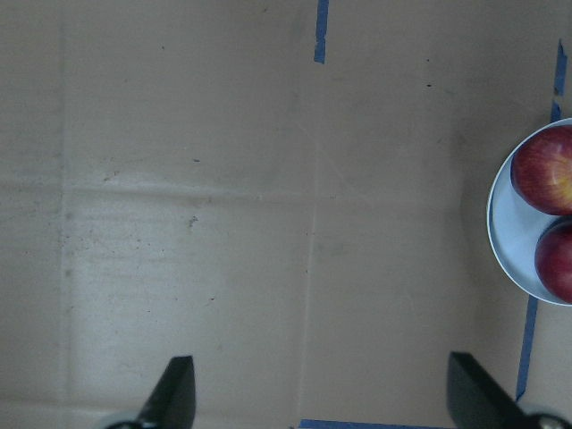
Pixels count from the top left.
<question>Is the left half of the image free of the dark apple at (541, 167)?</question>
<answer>Yes</answer>
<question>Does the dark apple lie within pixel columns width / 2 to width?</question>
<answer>Yes</answer>
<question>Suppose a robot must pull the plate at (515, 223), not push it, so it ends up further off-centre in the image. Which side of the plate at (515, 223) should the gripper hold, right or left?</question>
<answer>Right</answer>
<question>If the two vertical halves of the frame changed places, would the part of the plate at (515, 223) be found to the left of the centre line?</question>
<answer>Yes</answer>
